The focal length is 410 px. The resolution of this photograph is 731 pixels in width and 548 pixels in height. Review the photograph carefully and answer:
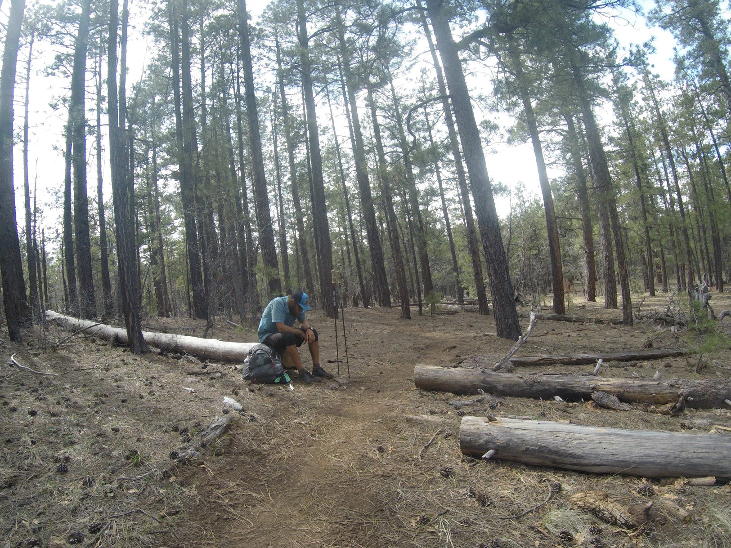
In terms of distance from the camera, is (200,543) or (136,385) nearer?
(200,543)

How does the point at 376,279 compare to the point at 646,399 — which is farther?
the point at 376,279

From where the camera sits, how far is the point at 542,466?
335cm

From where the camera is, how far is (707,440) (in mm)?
3142

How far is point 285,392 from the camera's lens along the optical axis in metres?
5.50

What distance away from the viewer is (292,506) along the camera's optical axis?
3055mm

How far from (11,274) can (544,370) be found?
8.94m

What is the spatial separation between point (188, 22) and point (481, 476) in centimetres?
1768

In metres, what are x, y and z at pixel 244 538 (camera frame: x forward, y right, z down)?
(2.69, -0.80, 1.75)

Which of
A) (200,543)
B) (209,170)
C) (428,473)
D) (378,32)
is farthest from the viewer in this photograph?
(209,170)

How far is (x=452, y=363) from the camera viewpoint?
22.8 feet

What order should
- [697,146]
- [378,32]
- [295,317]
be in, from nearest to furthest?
[295,317]
[378,32]
[697,146]

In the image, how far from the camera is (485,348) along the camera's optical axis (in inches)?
314

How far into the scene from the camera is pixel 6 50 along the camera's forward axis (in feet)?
22.3

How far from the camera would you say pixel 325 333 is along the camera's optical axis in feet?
37.5

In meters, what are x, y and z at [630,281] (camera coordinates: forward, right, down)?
(22.00, 14.16, 0.38)

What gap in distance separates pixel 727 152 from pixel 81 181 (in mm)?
31178

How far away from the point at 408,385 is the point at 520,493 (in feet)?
10.2

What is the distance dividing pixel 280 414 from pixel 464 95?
24.3 ft

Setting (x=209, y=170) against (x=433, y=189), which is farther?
(x=433, y=189)

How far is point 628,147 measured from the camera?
55.8ft

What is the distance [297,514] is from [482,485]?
1.42m

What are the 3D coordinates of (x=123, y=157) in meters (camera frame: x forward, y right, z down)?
(7.06, -4.24, -2.04)
